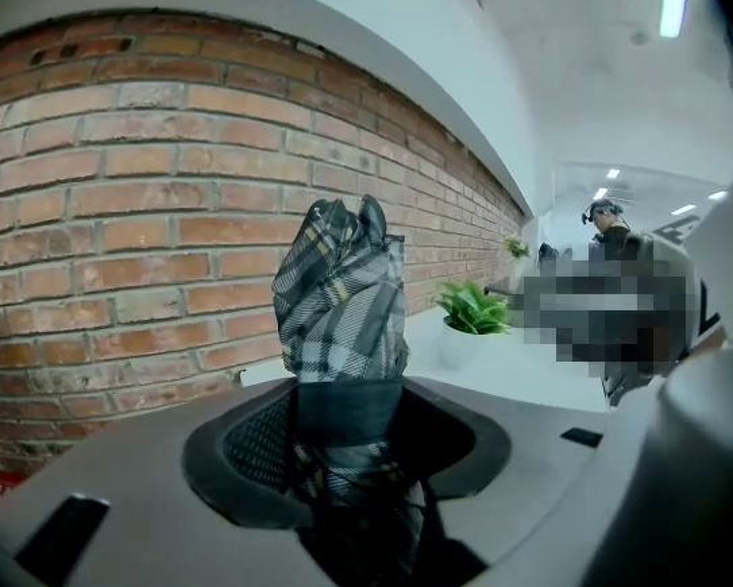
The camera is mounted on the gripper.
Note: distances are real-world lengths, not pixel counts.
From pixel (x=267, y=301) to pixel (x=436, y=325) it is 50.9 cm.
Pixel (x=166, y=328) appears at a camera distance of 25.7 cm.
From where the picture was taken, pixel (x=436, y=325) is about 64.8 cm away.
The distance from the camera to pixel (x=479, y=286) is 121.8 cm.
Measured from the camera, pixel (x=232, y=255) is 30.9 cm away.
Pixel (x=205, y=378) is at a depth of 32.4 cm.
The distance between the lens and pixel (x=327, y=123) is 35.0 cm.
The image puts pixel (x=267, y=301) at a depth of 37.5 cm.
